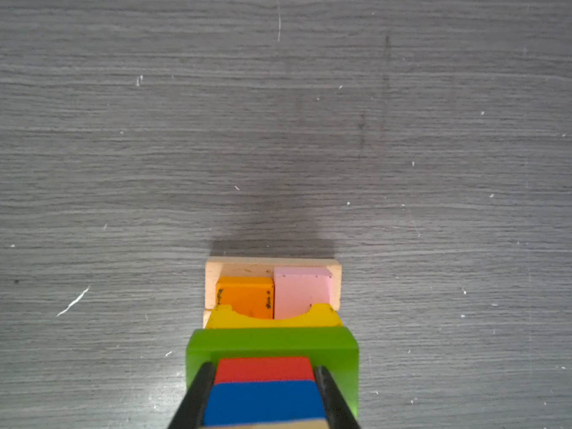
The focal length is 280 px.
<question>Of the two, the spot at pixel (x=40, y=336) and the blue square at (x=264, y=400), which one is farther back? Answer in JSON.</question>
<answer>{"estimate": "spot at pixel (x=40, y=336)"}</answer>
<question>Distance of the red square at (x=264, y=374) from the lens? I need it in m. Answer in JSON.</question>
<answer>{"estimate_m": 0.084}</answer>
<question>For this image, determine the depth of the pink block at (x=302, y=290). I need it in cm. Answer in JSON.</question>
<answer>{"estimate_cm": 14.1}</answer>
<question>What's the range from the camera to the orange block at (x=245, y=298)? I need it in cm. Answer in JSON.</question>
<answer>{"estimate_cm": 13.9}</answer>
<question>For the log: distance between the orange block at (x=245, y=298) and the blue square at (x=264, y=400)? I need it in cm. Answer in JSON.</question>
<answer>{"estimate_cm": 6.7}</answer>
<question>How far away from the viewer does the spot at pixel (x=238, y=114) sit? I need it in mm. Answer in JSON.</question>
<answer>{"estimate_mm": 161}</answer>
